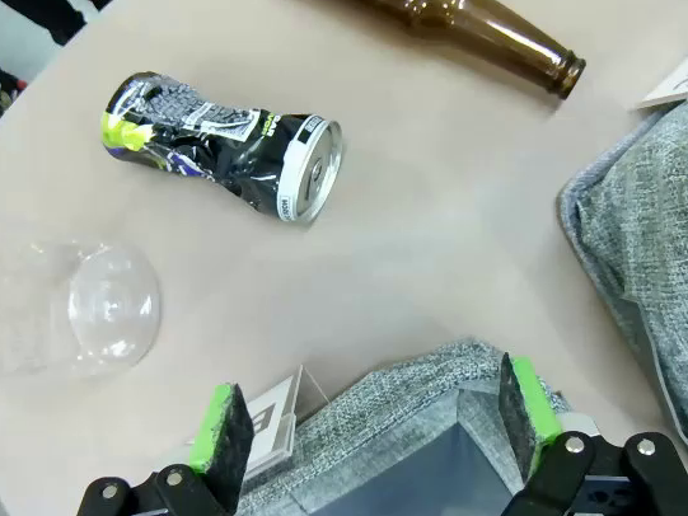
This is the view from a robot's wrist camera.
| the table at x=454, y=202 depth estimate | 24.1cm |
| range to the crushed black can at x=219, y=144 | 21.6cm |
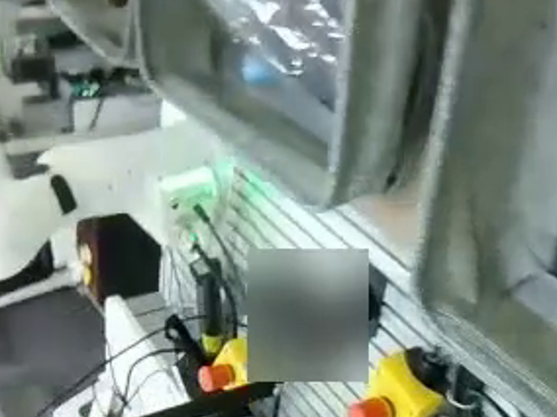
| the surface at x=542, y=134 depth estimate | 39.0cm |
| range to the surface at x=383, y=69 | 43.0cm |
